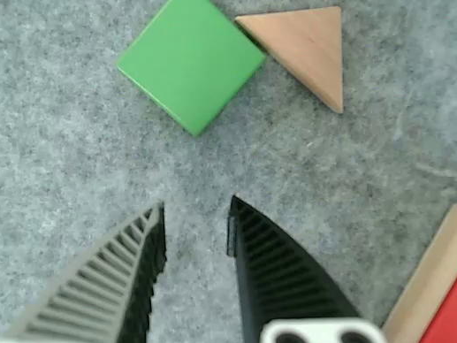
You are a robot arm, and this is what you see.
the green square seen at <190, 60> broader than 3in
(A) No
(B) Yes
A
Distance from the tan triangle seen at <302, 39> to the green square seen at <190, 60>?
(A) 1.5in
(B) 0.6in
(C) 0.9in
A
